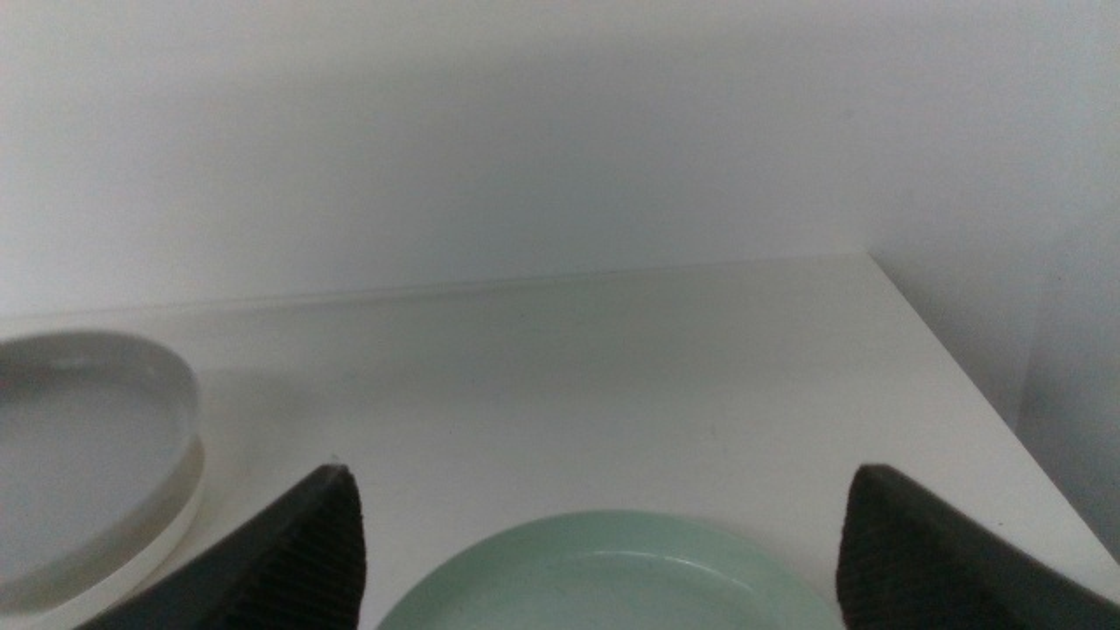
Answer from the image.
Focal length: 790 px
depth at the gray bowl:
478 mm
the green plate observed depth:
350 mm
